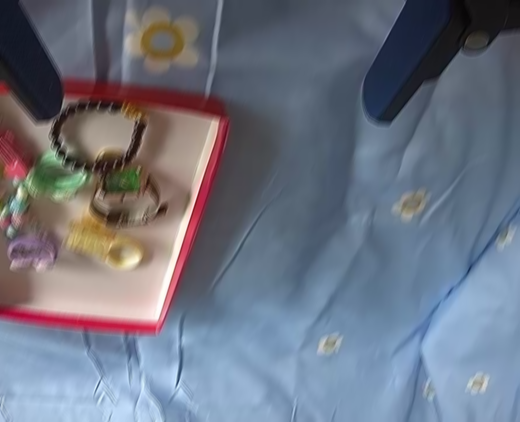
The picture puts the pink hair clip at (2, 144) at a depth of 20.2cm.
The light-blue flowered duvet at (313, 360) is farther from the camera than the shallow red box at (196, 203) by 32.0cm.
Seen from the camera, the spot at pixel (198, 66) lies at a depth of 21.3cm.
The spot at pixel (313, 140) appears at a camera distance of 28.5cm.
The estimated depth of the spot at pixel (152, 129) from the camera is 23.9cm.
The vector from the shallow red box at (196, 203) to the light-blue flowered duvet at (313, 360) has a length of 44.4cm.
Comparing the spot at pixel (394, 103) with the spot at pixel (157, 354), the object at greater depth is the spot at pixel (157, 354).
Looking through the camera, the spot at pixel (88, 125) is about 22.3cm away.
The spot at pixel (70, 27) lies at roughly 17.1cm from the camera.
